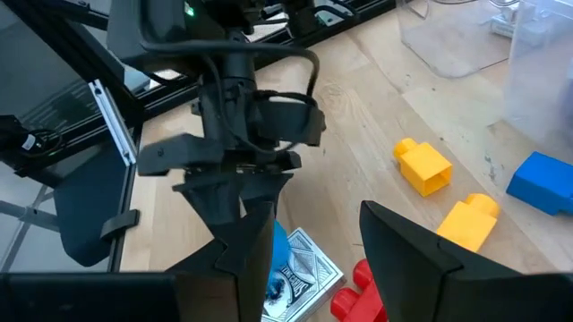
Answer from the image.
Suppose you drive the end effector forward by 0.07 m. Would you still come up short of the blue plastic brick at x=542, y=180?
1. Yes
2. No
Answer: 1.
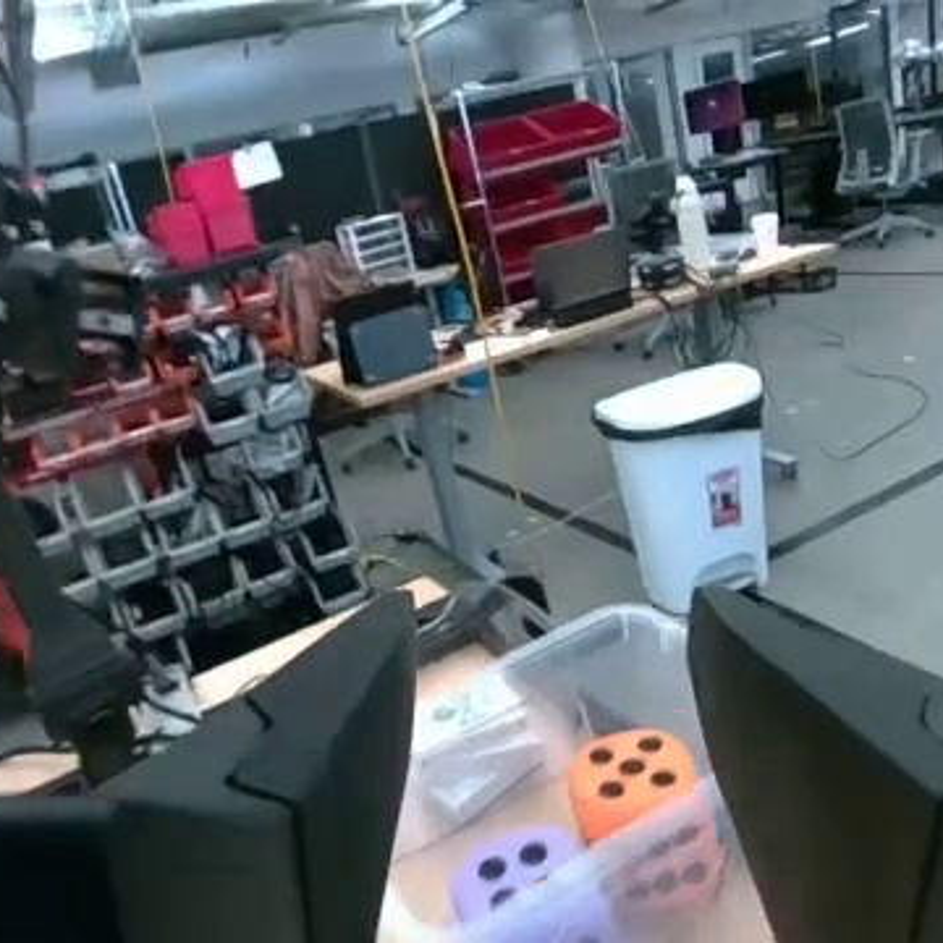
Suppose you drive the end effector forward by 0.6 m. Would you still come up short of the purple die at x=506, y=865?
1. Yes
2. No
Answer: 2.
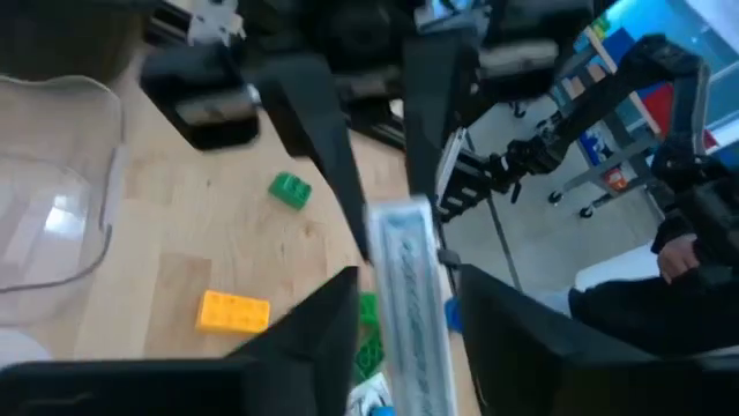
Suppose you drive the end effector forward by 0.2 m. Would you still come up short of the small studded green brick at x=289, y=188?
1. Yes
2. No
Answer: 1.
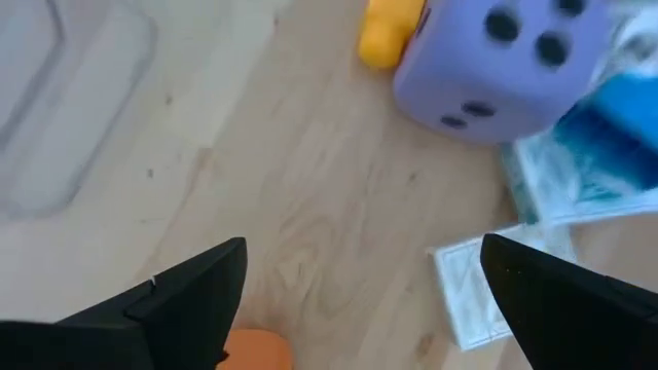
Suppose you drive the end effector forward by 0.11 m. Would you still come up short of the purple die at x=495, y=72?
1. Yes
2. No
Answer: 2.
